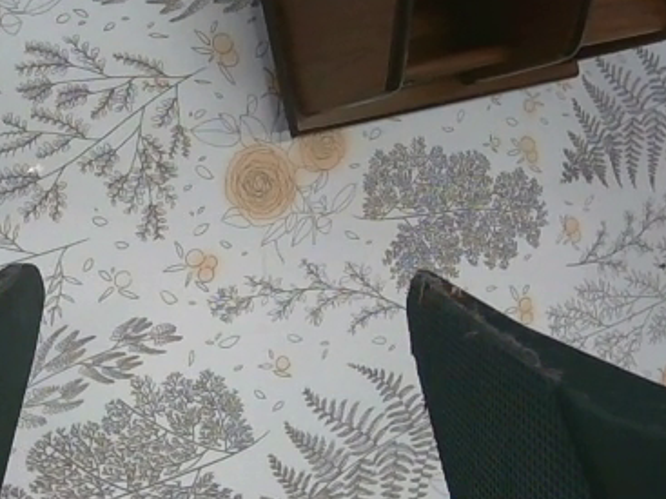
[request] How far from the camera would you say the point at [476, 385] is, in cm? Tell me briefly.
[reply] The camera sees the point at [476, 385] at a depth of 11.3 centimetres.
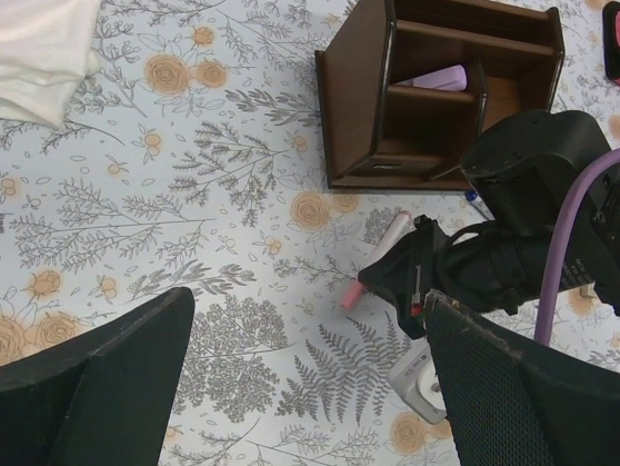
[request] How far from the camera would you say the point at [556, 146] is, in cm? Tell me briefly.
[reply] The camera sees the point at [556, 146] at a depth of 22.8 centimetres.
